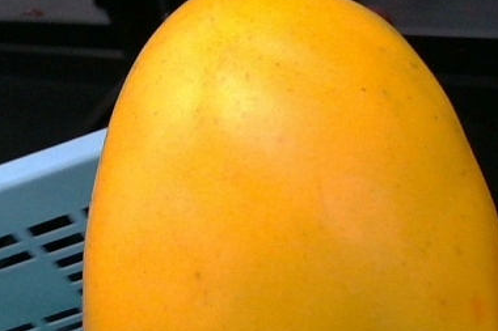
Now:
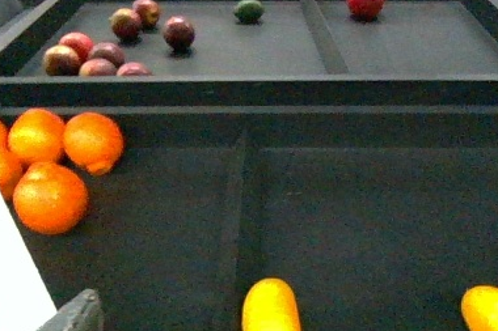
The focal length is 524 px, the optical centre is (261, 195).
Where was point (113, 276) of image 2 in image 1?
hidden
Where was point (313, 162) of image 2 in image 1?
out of view
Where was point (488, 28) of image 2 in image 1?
out of view
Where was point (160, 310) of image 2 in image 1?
out of view
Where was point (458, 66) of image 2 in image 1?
out of view
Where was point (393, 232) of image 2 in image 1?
out of view
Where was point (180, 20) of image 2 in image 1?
out of view
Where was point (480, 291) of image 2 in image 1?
out of view
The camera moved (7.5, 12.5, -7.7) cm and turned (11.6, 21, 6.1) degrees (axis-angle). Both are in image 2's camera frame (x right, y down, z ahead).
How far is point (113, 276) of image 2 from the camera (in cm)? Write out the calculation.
In image 1: hidden, so can't triangulate
Estimated depth ≈ 66.4 cm
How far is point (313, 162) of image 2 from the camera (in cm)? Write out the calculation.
In image 1: out of view, so can't triangulate
Estimated depth ≈ 87.4 cm
